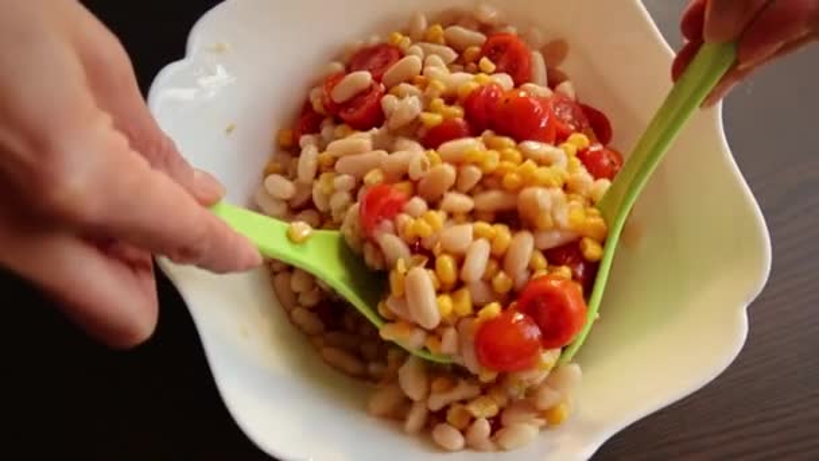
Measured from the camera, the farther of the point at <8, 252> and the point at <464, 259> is the point at <464, 259>.
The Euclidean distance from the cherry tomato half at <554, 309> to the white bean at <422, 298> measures 4.7 centimetres.
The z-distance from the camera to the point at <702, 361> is 51.4 centimetres.
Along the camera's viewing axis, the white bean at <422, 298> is 50.7 centimetres out.
